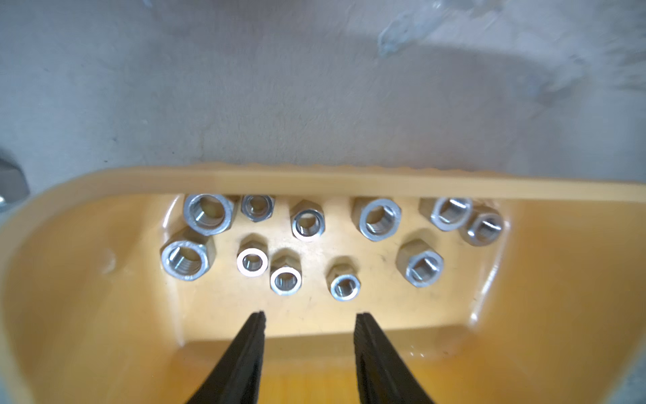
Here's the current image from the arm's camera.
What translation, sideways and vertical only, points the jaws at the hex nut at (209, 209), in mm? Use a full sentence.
Aiming the tool tip at the hex nut at (209, 209) without moving forward requires 54 millimeters left and 28 millimeters up.
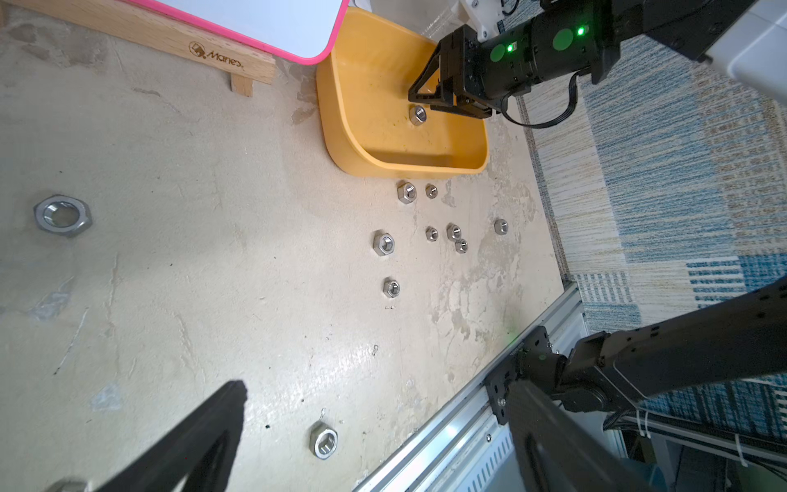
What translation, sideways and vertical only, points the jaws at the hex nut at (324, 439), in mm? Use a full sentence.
Aiming the tool tip at the hex nut at (324, 439) without moving forward requires 55 millimeters left and 195 millimeters down.
